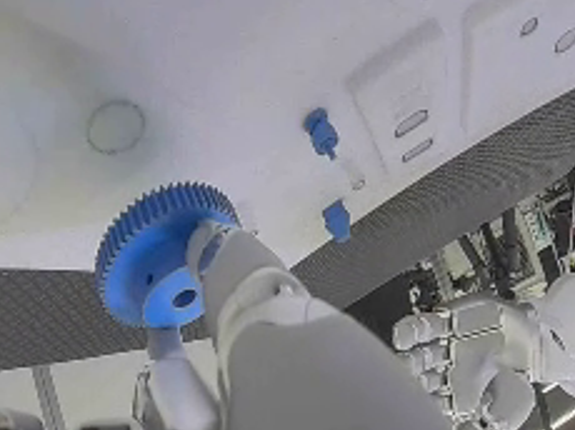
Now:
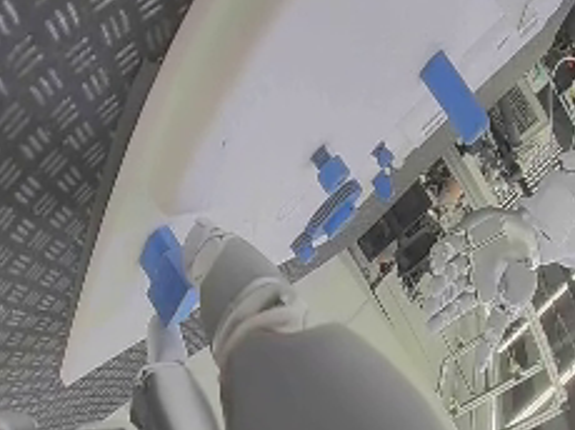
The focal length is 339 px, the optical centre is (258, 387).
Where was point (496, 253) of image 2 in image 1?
[485, 353]
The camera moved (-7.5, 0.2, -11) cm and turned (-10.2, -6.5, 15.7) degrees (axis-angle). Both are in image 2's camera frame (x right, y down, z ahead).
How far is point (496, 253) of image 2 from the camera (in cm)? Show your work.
Match in image 1: (485, 353)
Lens distortion: too large to triangulate
Depth by eye ≈ 33.0 cm
